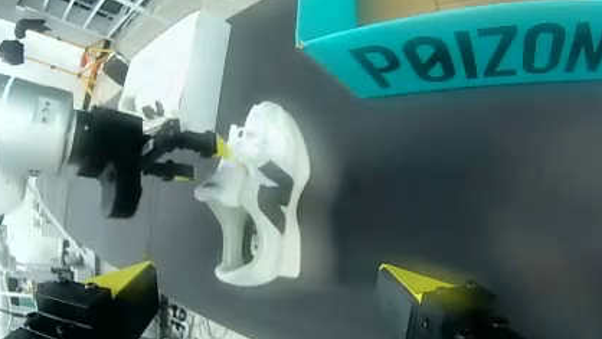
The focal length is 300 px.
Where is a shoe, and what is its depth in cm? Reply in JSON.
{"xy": [257, 185], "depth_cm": 41.3}
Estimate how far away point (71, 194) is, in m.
1.489
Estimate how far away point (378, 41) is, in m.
0.280
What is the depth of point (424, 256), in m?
0.327
